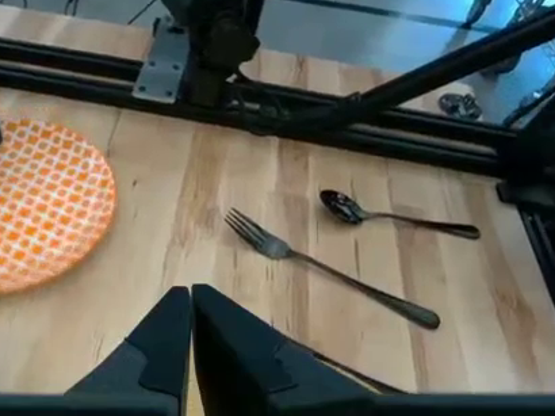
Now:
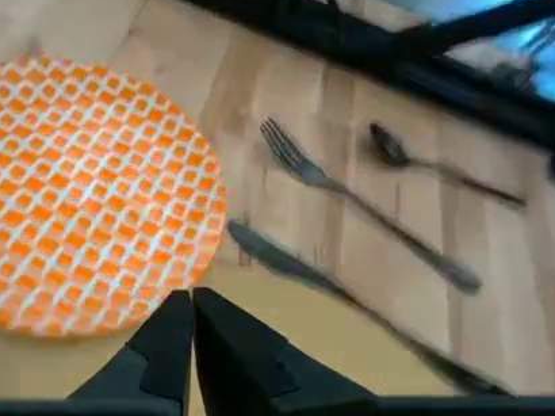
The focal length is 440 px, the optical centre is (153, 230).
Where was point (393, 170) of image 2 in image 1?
[350, 227]
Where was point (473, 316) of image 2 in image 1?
[435, 351]
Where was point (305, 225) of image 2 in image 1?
[274, 297]
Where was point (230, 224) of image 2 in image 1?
hidden
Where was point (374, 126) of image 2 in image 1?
[327, 192]
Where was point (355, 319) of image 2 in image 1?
hidden
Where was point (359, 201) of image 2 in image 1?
[321, 264]
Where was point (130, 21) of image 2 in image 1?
[107, 144]
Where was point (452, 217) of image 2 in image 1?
[409, 260]
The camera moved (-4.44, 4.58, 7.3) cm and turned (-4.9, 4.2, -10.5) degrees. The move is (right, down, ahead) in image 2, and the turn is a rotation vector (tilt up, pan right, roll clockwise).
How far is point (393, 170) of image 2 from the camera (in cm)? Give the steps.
Match in image 1: (350, 227)
Lens distortion: small
With the camera's turn undone = (350, 227) rotated by (4.9, -4.2, 10.5) degrees = (313, 222)
Shift in x = 313 - 393 = -80 px
Pixels from centre = 313 - 153 = 160 px
Depth = (focal length × move right - pixels from centre × move ahead) / shift = (440 × (-4.44) - 160 × 7.3) / (-80) = (-1953.6 - 1168) / (-80) = -3121.6 / (-80) = 39.0 cm
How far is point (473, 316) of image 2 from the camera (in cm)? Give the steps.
Match in image 1: (435, 351)
Lens distortion: small
With the camera's turn undone = (435, 351) rotated by (4.9, -4.2, 10.5) degrees = (364, 351)
Shift in x = 364 - 473 = -109 px
Pixels from centre = 364 - 153 = 211 px
Depth = (focal length × move right - pixels from centre × move ahead) / shift = (440 × (-4.44) - 211 × 7.3) / (-109) = (-1953.6 - 1540.3) / (-109) = -3493.9 / (-109) = 32.1 cm
